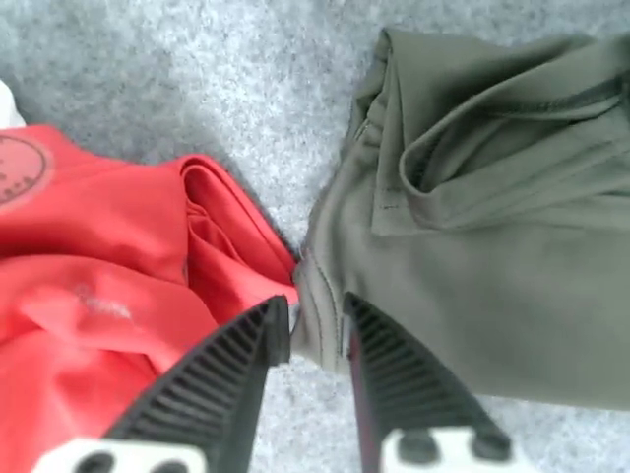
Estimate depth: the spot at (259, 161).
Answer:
18 centimeters
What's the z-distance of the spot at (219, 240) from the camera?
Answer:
18 centimeters
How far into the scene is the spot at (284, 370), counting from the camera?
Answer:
22 centimeters
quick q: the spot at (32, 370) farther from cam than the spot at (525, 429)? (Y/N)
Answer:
N
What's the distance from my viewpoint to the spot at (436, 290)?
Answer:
19 centimeters
